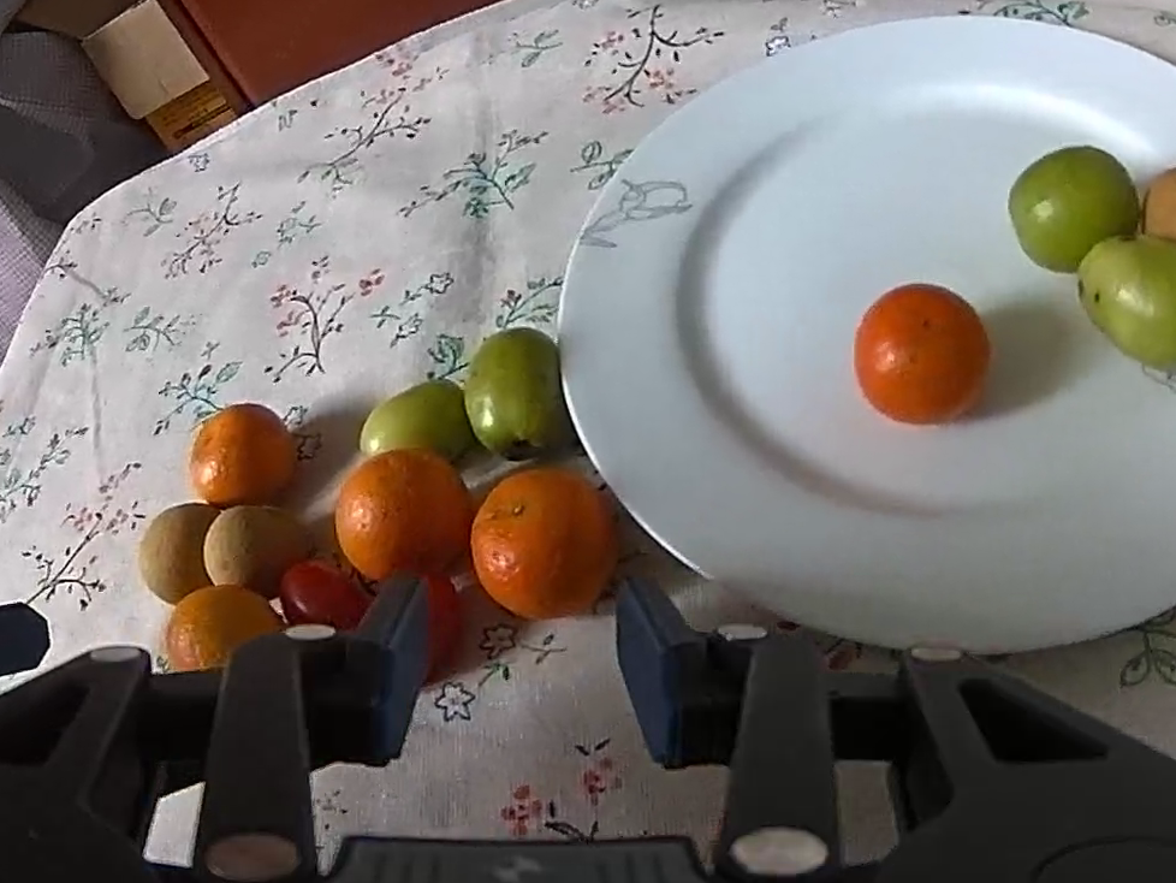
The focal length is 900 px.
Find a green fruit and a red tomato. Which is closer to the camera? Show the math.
Green fruit: pixel (1070, 201), depth ≈ 17.2 cm
Red tomato: pixel (450, 624), depth ≈ 19.8 cm
Comparison: 17.2 < 19.8
Closer: green fruit
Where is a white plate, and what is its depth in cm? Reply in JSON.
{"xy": [850, 169], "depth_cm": 23.9}
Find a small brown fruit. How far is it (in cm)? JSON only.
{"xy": [249, 543], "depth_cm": 22.1}
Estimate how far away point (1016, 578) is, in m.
0.147
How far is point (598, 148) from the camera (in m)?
0.298
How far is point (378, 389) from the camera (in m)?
0.265
